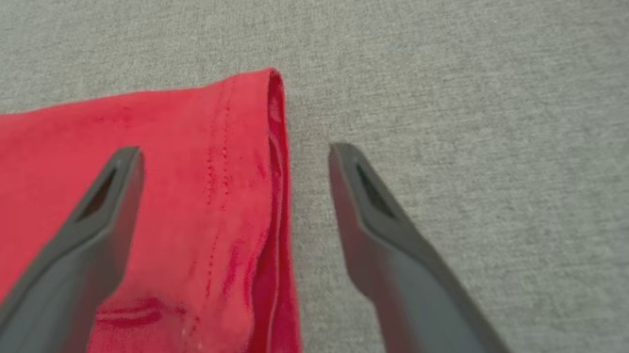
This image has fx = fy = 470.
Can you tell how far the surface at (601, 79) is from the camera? 16.1 centimetres
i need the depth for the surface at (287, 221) 13.9 centimetres
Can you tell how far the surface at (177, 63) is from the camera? 18.9 centimetres
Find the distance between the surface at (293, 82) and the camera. 17.4 centimetres
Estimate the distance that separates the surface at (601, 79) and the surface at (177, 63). 14.9 centimetres
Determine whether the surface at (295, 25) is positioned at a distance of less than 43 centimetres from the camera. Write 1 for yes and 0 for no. 1
